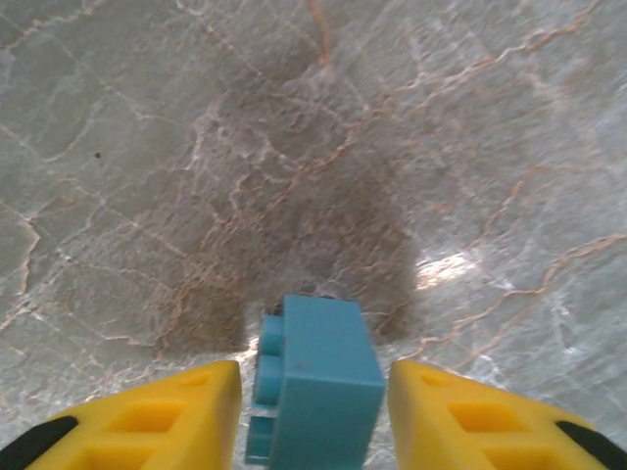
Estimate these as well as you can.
The nearer to the camera, of the light blue lego @ (315, 377) and the spot at (611, 388), is the light blue lego @ (315, 377).
The straight-line distance between the spot at (275, 385) and the light blue lego @ (315, 377) is 0.009 metres.
From the viewpoint, the spot at (604, 320) is farther than the spot at (275, 385) by approximately 0.034 metres.
